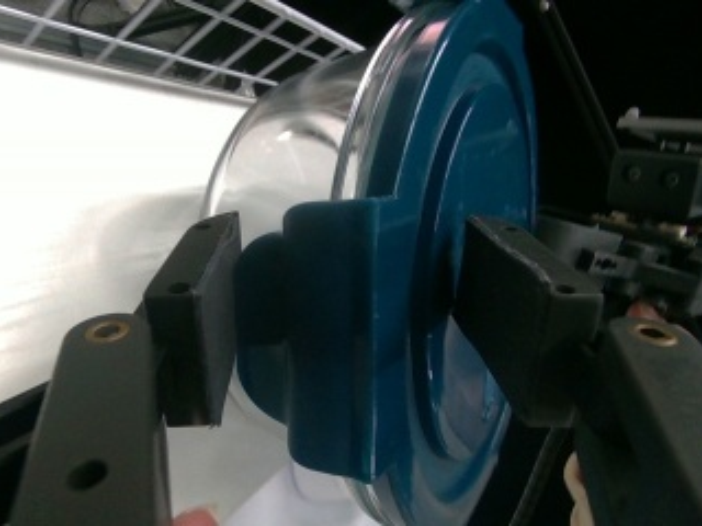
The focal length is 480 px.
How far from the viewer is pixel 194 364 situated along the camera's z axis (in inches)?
3.07

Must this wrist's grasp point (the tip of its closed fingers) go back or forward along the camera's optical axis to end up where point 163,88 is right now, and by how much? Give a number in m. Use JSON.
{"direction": "forward", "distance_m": 0.082}

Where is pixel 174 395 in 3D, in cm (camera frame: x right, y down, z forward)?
(-3.0, 2.3, 7.9)

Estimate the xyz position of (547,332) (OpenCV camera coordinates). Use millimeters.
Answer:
(32, 11, 80)

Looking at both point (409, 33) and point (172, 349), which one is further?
point (409, 33)

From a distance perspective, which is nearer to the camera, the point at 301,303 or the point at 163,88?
the point at 301,303

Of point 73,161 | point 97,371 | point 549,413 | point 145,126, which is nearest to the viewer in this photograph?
point 97,371

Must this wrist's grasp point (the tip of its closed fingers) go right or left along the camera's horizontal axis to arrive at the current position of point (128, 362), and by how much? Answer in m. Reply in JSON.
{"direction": "left", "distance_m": 0.029}

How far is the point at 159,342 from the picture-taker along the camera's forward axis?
0.253 feet

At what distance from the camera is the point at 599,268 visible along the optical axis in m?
0.188

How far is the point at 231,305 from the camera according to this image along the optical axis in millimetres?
100

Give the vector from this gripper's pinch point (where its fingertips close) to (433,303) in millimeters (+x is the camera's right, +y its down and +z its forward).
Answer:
(21, 14, 2)

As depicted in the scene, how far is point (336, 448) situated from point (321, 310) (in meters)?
0.029

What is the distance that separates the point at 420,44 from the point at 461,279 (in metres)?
0.052

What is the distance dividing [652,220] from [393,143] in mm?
209

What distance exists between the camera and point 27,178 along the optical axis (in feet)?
0.427

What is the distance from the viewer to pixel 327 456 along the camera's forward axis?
0.322ft

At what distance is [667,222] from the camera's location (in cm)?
24.2

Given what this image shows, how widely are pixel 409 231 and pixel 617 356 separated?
0.042 meters

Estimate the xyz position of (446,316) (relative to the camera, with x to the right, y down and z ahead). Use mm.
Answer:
(24, 14, 122)

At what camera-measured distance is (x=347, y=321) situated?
9.1 centimetres

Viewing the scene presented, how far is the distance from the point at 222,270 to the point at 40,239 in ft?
0.232

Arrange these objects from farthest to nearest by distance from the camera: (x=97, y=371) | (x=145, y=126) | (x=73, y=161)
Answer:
(x=145, y=126), (x=73, y=161), (x=97, y=371)

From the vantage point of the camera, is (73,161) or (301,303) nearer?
(301,303)

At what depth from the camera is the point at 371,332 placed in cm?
9.0

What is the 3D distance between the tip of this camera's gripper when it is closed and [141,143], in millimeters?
106
